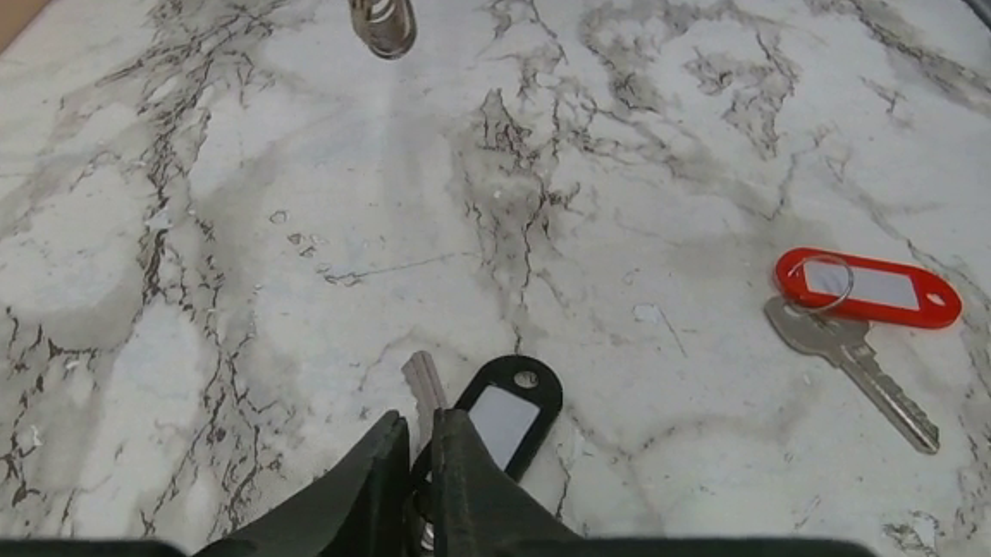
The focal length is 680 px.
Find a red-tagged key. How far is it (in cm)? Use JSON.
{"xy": [904, 294], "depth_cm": 18.3}
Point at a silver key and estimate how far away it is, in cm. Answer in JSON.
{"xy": [828, 337], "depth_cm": 17.6}
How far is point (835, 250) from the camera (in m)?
0.198
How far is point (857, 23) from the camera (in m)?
0.286
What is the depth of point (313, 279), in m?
0.192
